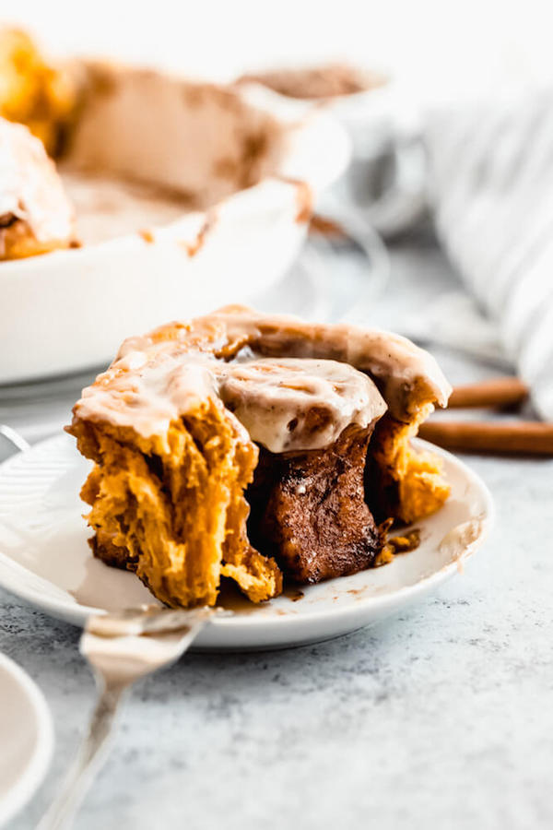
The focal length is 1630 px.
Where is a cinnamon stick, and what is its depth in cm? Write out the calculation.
Position in the image: (489, 394)
Endpoints: (449, 399), (527, 389)
Apparent size = √((527 − 449)² + (399 − 389)²) = 79 px
Real size ≈ 2.7 cm
Distance = focal length × real size ÷ apparent size = 1630 × 2.7 ÷ 79 = 55.7 cm
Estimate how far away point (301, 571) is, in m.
0.412
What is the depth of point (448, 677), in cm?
39.7
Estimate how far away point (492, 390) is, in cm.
55.8
